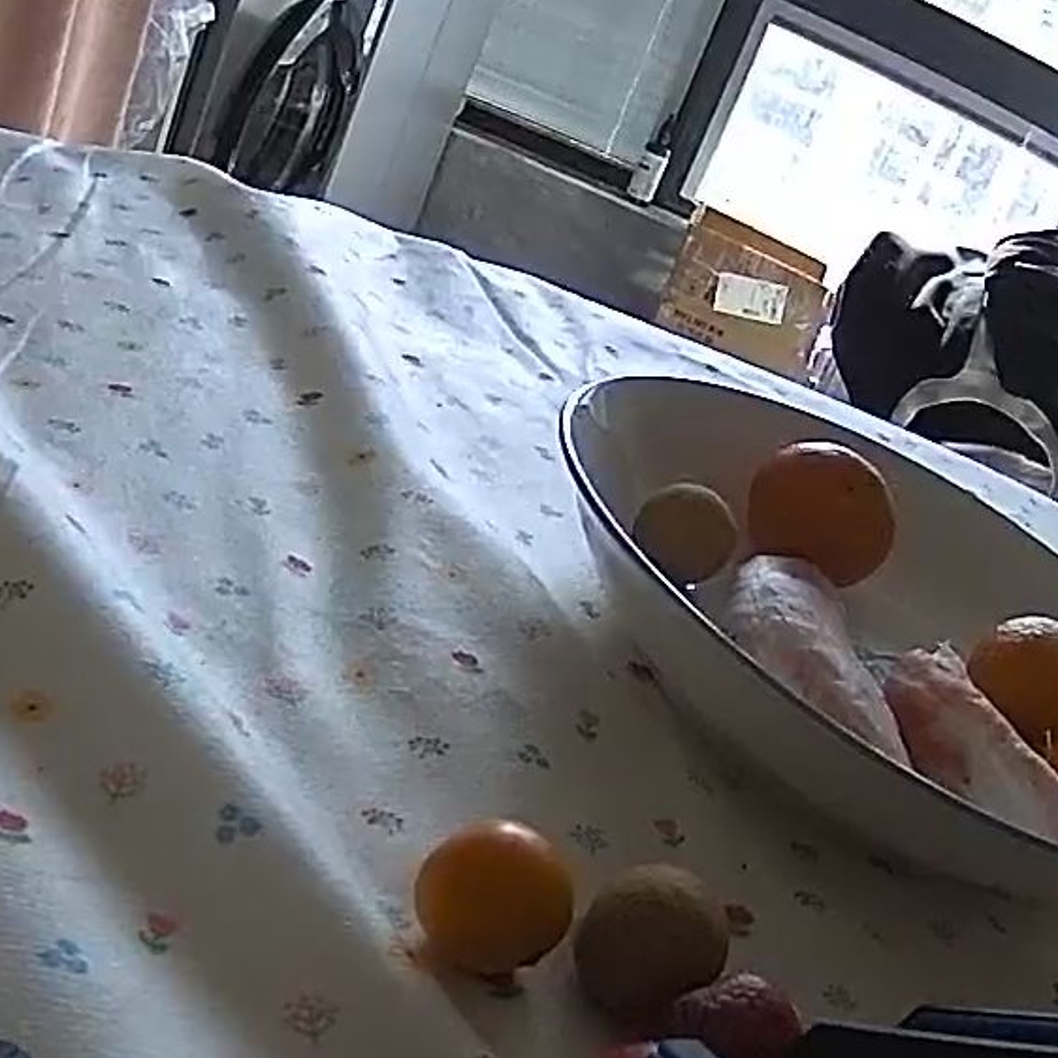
If this photo were flipped top-to-bottom, on which side of centre would the white plate at pixel <961, 571> be: left or right?
Right
To centre the white plate at pixel <961, 571>, which direction would be productive to pan, right or left?
Right
